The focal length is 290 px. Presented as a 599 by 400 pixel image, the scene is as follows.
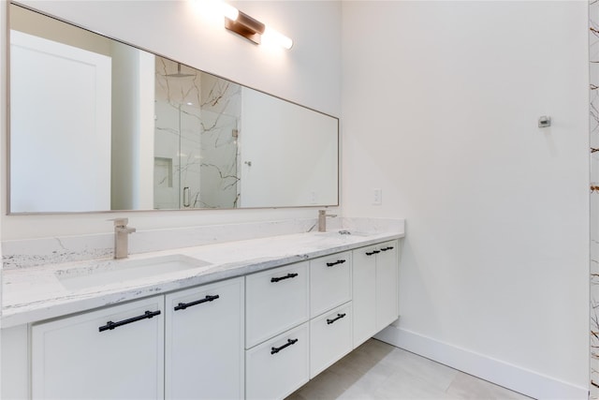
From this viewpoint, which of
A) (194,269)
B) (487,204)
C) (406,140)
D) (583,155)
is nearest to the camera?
(194,269)

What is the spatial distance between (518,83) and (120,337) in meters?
2.23

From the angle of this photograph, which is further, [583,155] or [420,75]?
[420,75]

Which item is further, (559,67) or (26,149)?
(559,67)

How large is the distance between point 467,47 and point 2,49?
7.65ft

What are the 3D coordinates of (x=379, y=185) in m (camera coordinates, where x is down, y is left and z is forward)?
(-0.11, -0.63, 2.23)

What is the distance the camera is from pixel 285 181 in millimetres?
2074

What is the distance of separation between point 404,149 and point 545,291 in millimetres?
1175

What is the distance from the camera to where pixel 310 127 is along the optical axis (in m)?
2.26

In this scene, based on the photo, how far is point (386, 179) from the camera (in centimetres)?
220

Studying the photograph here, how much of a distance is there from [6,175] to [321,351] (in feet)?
4.97

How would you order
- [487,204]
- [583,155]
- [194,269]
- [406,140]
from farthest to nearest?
[406,140]
[487,204]
[583,155]
[194,269]

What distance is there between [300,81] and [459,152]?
1.22 meters

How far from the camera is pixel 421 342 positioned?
2014 millimetres

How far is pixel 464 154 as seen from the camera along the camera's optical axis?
1839mm

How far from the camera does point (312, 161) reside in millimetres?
2301

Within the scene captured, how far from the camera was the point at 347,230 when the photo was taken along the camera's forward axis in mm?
2307

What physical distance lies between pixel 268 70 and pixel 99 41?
0.97 meters

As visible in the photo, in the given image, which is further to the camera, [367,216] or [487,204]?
[367,216]

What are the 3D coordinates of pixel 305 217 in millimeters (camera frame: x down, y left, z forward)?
(136, -47, 2189)

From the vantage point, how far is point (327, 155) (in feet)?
7.89

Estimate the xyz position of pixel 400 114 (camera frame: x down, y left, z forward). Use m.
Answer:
(-0.63, -0.75, 2.12)

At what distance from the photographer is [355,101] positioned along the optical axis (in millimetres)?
2395
